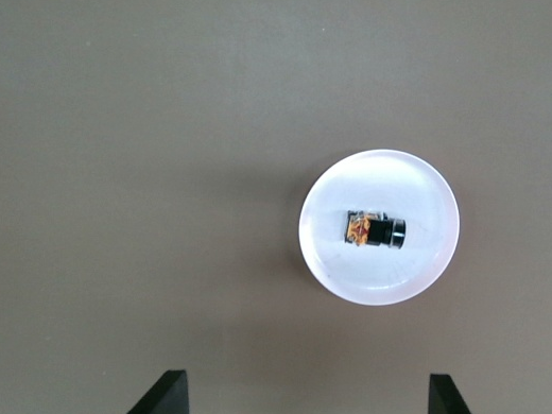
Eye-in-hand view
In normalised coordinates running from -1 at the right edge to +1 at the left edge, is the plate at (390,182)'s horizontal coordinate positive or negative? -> Negative.
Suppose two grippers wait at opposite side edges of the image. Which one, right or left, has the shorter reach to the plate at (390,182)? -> Right.
